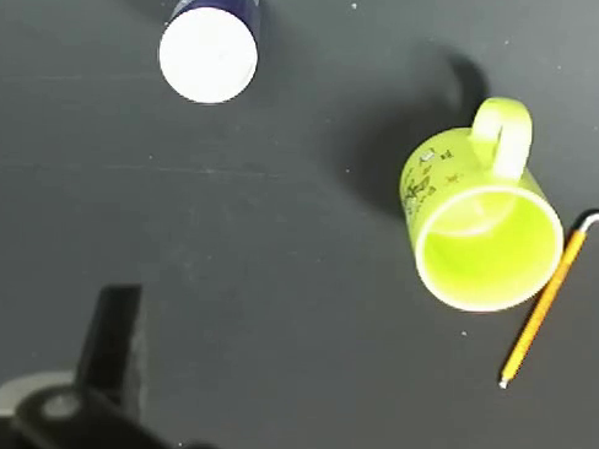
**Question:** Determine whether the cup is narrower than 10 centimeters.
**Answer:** Yes

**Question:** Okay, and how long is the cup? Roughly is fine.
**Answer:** The real-world length of the cup comes to approximately 12 centimeters.

